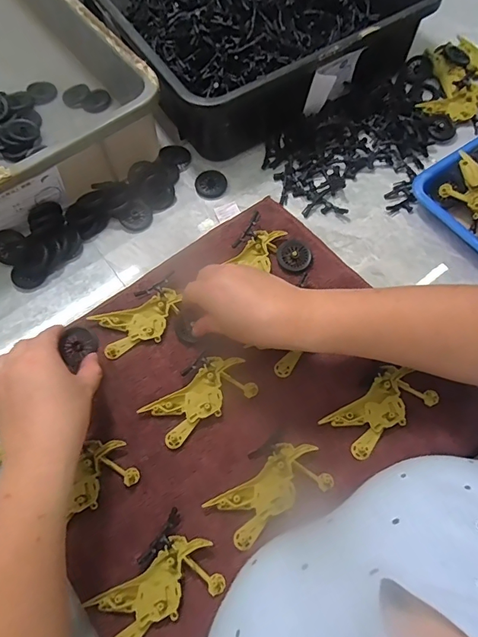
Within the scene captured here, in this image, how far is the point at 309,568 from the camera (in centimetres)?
27.1

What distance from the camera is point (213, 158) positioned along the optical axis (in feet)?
1.755

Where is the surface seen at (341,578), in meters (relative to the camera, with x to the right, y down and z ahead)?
(0.060, 0.153, 0.251)

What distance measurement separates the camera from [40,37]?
640 millimetres

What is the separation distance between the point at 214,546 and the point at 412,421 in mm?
206

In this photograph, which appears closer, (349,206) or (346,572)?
(346,572)

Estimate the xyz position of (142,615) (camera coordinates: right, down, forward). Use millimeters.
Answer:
(-75, 231, 332)

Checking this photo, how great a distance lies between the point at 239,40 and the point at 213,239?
28.3 centimetres

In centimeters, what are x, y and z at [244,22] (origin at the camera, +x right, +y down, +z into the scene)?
(0.6, -37.9, 54.6)

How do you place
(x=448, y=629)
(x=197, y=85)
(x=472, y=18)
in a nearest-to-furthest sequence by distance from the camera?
(x=448, y=629) < (x=197, y=85) < (x=472, y=18)

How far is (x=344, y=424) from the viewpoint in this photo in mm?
390

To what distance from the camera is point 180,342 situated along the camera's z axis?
434mm

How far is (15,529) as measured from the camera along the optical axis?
26.6 centimetres

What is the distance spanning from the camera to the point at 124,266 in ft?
1.579

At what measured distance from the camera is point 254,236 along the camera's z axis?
471mm

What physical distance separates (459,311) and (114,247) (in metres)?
0.360

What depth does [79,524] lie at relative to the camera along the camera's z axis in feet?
1.202

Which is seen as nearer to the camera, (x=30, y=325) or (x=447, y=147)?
(x=30, y=325)

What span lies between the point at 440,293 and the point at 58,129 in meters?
0.514

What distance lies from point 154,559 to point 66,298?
0.903ft

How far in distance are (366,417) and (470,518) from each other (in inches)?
5.70

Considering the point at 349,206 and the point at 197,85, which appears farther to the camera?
the point at 197,85

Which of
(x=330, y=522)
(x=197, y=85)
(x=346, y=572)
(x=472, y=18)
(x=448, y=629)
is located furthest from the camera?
(x=472, y=18)
